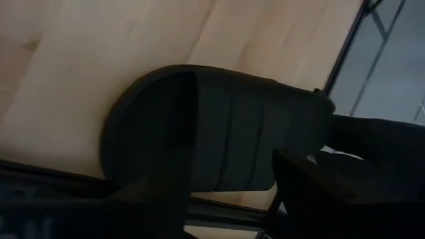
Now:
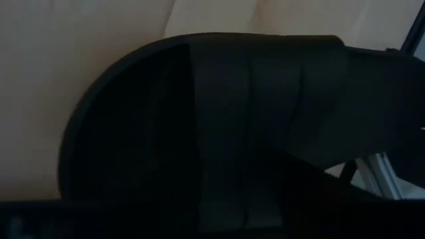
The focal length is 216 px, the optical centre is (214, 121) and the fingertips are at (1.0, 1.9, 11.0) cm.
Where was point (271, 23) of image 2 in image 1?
[249, 65]
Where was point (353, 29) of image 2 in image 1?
[295, 74]
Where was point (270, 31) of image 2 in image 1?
[247, 70]
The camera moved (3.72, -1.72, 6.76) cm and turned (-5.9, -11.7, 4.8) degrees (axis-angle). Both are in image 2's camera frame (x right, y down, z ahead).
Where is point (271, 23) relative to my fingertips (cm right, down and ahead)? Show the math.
In image 1: (249, 65)
Lens distortion: small
Corrected for the turn = (249, 65) rotated by (5.9, 11.7, -4.8) degrees = (292, 32)
Shift in x = 292 - 271 = 21 px
Pixels from centre = 292 - 214 = 78 px
Depth = (focal length * move right - pixels from centre * move ahead) / shift = (216 * 3.72 - 78 * 6.76) / 21 = (803.52 - 527.28) / 21 = 276.24 / 21 = 13.2 cm
Right of the camera = (x - centre x) * depth / focal length = (271 - 214) * 13.2 / 216 = 3.5 cm
Down from the camera = (y - centre y) * depth / focal length = (23 - 121) * 13.2 / 216 = -6.0 cm
Offset = (right, down, depth) - fingertips = (3.5, -6.0, 13.2) - (1.0, 1.9, 11.0) = (2.5, -7.9, 2.2) cm
Between the fingers? no
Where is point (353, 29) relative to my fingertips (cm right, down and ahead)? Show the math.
In image 1: (295, 74)
Lens distortion: small
Corrected for the turn = (295, 74) rotated by (5.9, 11.7, -4.8) degrees = (348, 34)
Shift in x = 348 - 353 = -5 px, too small to triangulate
Depth by eye ~ 16.4 cm
Right of the camera ~ 10.8 cm
Down from the camera ~ -7.1 cm
Offset = (right, down, depth) - fingertips = (10.8, -7.1, 16.4) - (1.0, 1.9, 11.0) = (9.8, -9.0, 5.4) cm
Between the fingers? no
